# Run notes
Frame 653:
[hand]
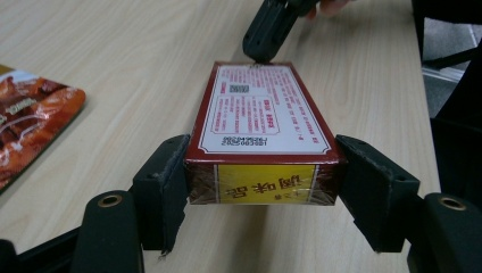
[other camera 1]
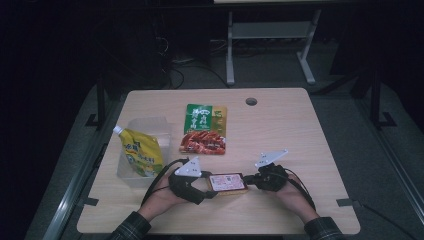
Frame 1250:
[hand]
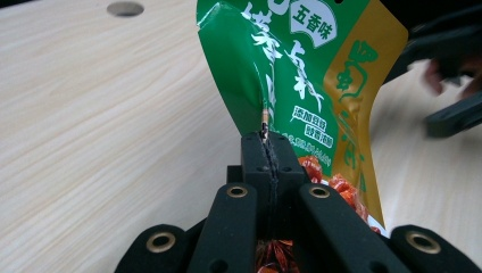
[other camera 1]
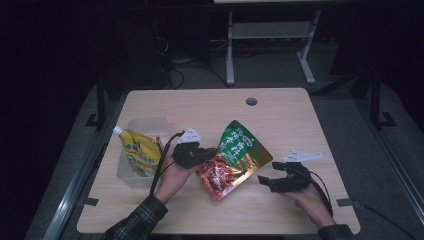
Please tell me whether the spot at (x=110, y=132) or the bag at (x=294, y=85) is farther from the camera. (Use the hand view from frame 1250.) the spot at (x=110, y=132)
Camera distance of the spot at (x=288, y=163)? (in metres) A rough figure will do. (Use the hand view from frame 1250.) 0.08 meters
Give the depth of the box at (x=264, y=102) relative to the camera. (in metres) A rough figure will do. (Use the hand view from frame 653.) 0.11 meters
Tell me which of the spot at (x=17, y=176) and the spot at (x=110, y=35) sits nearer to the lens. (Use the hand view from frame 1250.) the spot at (x=17, y=176)
